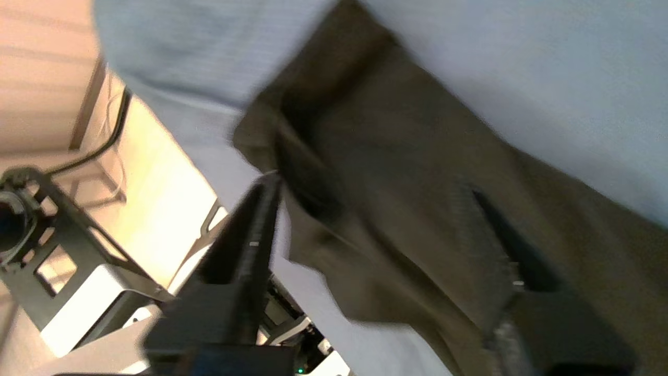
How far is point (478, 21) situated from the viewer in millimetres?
211

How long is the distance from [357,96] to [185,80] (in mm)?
195

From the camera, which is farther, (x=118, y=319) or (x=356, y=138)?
(x=118, y=319)

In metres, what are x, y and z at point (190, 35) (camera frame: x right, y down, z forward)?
(-0.139, -0.149, 0.323)

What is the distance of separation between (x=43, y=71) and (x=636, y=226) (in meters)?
1.667

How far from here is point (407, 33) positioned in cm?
22.7

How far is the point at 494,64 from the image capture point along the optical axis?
0.692 ft

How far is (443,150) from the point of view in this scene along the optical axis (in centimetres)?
23.1

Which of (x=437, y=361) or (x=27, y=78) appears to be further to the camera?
(x=27, y=78)

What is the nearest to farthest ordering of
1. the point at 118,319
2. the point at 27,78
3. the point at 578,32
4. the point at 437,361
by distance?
1. the point at 578,32
2. the point at 437,361
3. the point at 118,319
4. the point at 27,78

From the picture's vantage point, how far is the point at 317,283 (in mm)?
317

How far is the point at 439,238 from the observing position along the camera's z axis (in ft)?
0.739

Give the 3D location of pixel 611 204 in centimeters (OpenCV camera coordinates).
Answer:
(16.7, 0.9, 20.2)

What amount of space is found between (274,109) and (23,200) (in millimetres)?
453

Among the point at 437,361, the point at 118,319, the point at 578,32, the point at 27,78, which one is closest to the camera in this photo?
the point at 578,32

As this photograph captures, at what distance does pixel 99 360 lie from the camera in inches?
13.88

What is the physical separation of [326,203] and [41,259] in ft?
1.540

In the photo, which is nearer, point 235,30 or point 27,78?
point 235,30

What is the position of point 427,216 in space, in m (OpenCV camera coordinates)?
(0.063, 0.018, 0.231)

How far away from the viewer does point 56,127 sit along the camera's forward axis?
144.6 cm

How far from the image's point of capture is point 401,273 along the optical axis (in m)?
0.244

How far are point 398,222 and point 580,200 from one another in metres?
0.113

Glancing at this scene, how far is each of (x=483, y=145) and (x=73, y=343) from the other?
0.551 metres
